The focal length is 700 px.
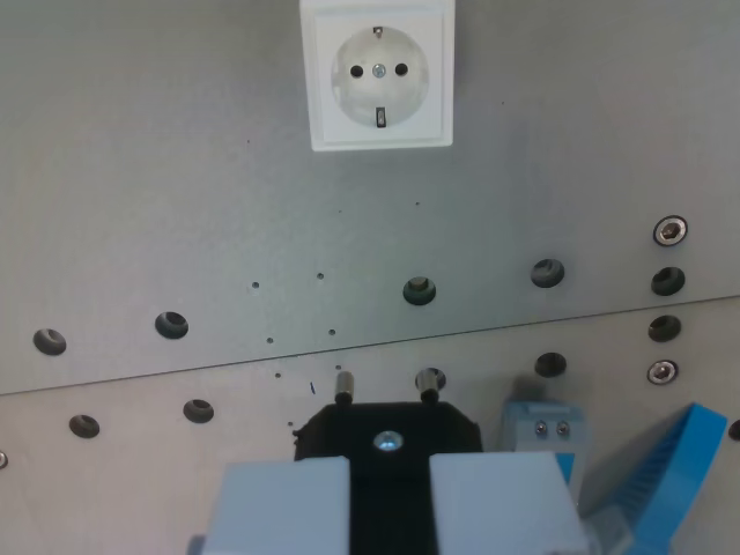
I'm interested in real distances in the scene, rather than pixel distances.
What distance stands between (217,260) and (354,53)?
14.2 cm

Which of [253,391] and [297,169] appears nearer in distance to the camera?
[297,169]

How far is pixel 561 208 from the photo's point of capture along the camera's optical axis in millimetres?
366

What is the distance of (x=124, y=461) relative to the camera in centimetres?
44.4

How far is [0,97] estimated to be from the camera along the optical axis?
0.336 metres

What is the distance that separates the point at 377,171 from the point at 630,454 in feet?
0.814

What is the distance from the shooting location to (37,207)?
1.190ft

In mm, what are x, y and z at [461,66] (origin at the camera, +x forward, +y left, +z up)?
(331, -41, 102)

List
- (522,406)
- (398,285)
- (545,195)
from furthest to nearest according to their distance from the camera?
(522,406) → (398,285) → (545,195)

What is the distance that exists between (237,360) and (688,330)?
26.0 centimetres

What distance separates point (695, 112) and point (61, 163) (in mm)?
313

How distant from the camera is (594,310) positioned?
15.58 inches

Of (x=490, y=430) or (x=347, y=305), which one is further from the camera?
(x=490, y=430)

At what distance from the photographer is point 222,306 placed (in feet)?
1.284

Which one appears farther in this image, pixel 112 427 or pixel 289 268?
pixel 112 427

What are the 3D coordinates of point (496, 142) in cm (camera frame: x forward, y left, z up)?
(34.9, -6.1, 7.0)

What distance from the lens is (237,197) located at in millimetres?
361

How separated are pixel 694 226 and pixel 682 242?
1.0 centimetres

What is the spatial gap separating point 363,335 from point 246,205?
10.0cm

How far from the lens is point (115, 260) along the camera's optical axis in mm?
378

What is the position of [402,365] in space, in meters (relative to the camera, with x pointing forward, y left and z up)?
(0.411, -0.017, -0.048)

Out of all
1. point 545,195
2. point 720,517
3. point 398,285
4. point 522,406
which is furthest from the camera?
point 720,517

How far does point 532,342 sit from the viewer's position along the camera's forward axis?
405 millimetres
